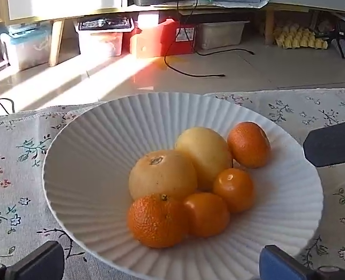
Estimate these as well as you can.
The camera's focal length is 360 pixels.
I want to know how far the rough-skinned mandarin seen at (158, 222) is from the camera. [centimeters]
21.3 centimeters
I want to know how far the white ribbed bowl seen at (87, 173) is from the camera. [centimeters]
27.1 centimeters
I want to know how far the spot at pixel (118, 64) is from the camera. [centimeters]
121.3 centimeters
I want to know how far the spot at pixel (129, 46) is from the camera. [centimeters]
127.2 centimeters
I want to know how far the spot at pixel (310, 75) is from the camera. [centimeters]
129.9 centimeters
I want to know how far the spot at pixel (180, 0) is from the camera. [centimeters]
116.5 centimeters
